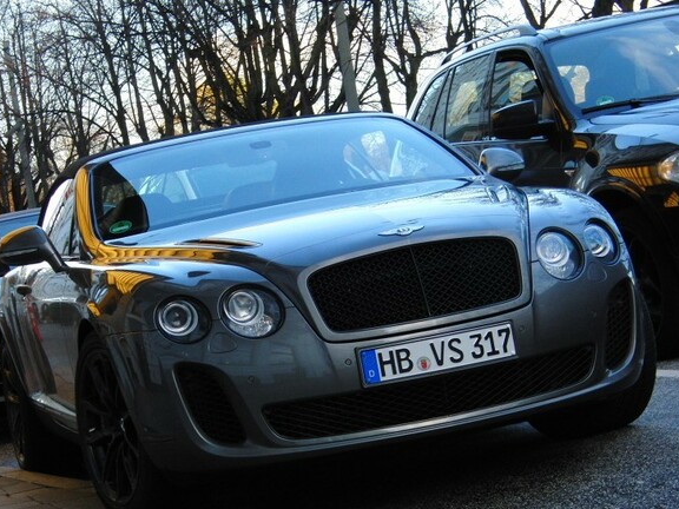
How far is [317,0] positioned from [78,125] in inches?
980

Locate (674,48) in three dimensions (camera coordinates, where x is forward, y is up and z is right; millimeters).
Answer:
(8458, 1198, 1953)

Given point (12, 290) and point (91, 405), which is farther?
point (12, 290)

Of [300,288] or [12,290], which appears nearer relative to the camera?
[300,288]

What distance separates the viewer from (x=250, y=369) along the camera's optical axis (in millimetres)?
4401

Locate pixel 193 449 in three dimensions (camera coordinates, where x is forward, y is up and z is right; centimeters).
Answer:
(446, -60, -45)

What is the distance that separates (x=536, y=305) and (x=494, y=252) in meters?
0.23

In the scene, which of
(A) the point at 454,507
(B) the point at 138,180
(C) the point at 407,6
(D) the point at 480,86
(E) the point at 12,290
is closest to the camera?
(A) the point at 454,507

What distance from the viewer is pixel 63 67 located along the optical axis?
40357 mm

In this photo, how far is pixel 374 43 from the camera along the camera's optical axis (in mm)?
28396

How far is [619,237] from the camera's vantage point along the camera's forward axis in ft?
16.7

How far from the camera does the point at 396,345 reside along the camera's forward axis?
14.6 ft

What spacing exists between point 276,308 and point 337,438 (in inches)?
17.6

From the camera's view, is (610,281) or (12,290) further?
(12,290)

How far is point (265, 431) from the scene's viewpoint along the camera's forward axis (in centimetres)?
444

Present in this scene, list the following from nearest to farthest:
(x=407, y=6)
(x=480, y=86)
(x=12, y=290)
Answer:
(x=12, y=290)
(x=480, y=86)
(x=407, y=6)

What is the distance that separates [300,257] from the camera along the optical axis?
15.1 feet

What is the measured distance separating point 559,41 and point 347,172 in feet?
10.00

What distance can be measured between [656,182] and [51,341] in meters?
3.07

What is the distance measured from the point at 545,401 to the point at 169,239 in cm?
151

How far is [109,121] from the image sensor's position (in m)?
47.4

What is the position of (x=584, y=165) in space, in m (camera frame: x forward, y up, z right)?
(7.79, 0.48, 1.31)

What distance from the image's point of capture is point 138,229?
18.7 feet
